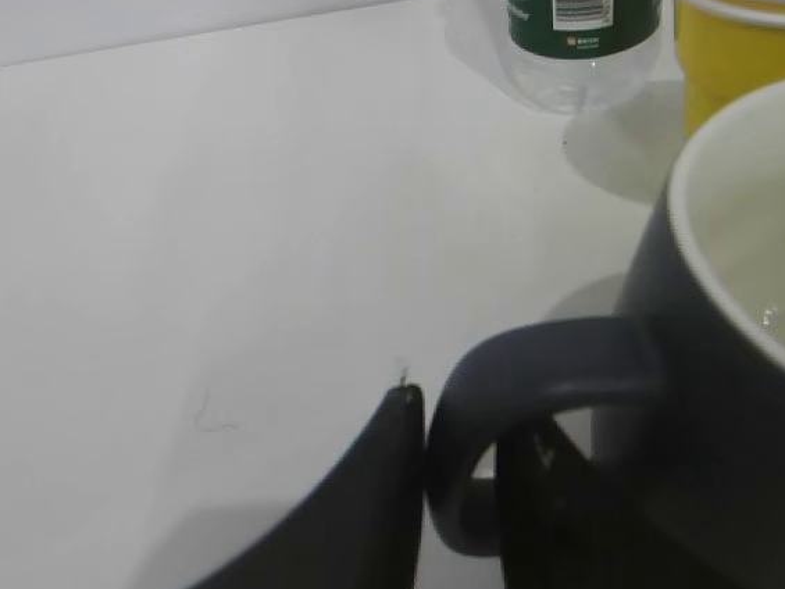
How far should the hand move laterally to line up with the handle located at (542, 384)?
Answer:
Right 10 millimetres
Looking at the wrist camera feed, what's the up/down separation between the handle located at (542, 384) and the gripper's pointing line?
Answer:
Up 29 millimetres
